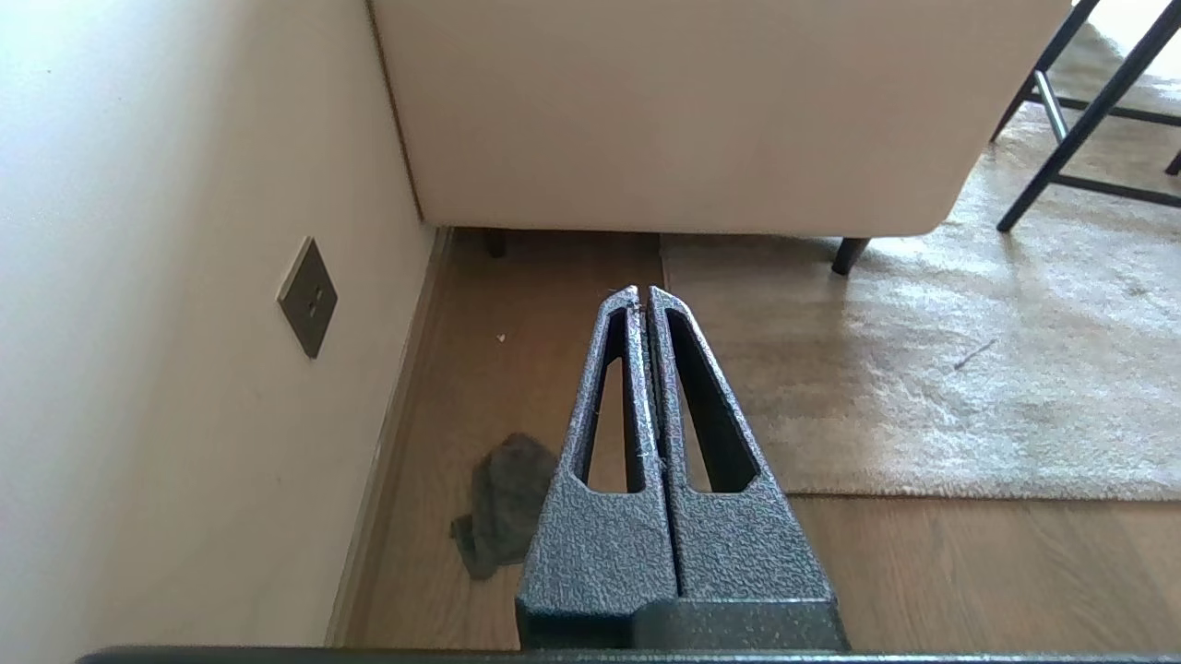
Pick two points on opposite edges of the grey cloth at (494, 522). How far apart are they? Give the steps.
Physical size ≈ 21.3 cm
Opposite edges: (472, 578), (530, 437)
Size in pixels = √((530 - 472)² + (578 - 437)²) = 152 px
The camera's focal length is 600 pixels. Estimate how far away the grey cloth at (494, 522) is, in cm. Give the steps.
Distance = focal length · physical size / size in pixels = 600 · 21.3 / 152 = 84.1 cm
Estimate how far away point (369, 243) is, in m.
0.737
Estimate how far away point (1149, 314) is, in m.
1.084
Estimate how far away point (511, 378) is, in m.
0.966
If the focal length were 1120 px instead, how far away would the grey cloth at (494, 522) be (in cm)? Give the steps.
Distance = focal length · physical size / size in pixels = 1120 · 21.3 / 152 = 156.9 cm
